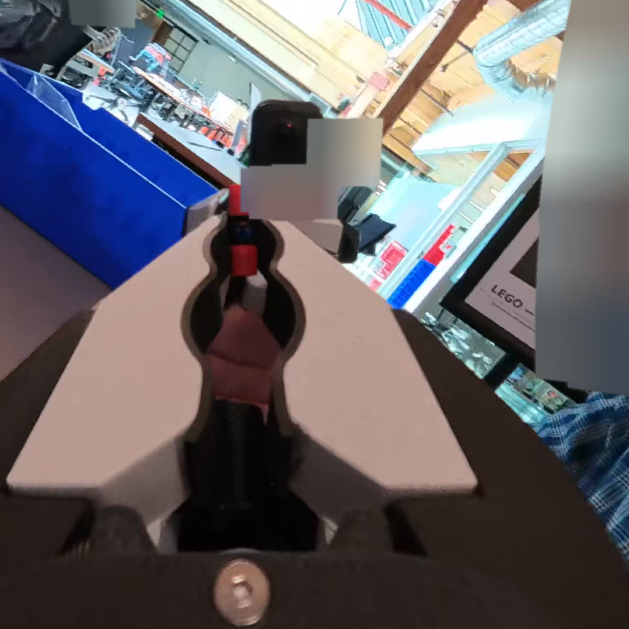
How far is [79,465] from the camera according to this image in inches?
2.52

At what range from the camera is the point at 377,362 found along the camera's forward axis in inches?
3.40

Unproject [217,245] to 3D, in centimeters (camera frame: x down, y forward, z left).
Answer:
(-1.8, 11.5, 2.5)

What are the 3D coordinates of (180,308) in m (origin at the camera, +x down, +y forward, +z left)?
(-0.002, 0.092, 0.028)

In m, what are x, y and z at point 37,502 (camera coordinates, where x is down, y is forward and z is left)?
(0.024, 0.060, 0.037)

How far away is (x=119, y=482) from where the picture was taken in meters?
0.063

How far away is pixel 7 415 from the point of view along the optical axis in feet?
0.224

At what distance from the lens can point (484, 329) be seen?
28.43 inches

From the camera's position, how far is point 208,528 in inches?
3.92

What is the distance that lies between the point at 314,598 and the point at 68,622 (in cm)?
2.5

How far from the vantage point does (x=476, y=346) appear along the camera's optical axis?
4.791 m

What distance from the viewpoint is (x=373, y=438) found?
0.074 m

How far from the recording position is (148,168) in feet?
1.820
